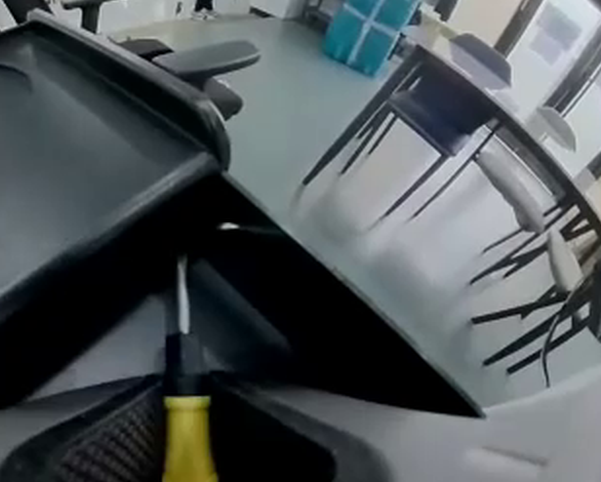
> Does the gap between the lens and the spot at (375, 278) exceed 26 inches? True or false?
True.
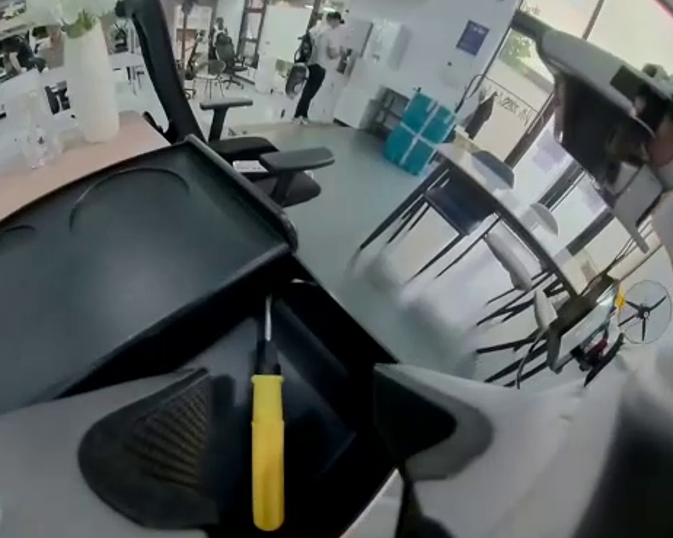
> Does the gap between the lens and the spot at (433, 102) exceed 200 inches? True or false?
False.
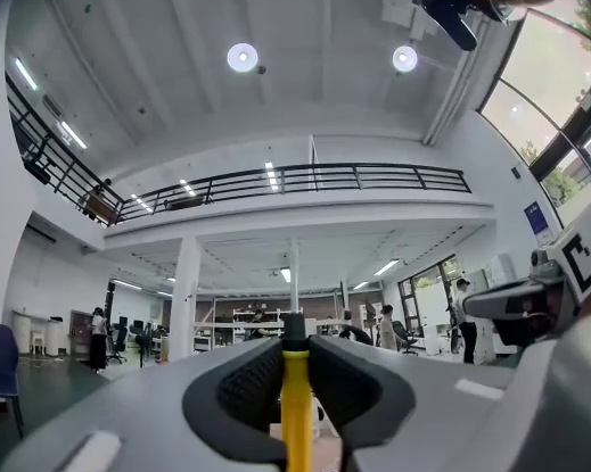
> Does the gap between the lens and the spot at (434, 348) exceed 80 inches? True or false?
True.
